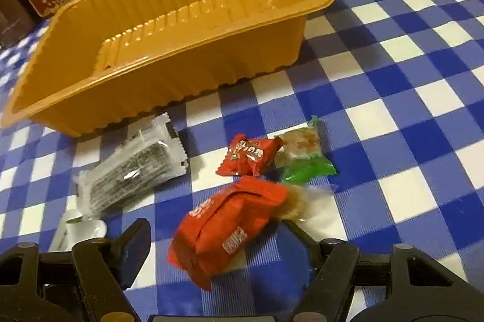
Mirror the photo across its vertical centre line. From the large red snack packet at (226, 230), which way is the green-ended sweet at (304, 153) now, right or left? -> left
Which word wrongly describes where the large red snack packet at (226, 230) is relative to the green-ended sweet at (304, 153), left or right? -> right
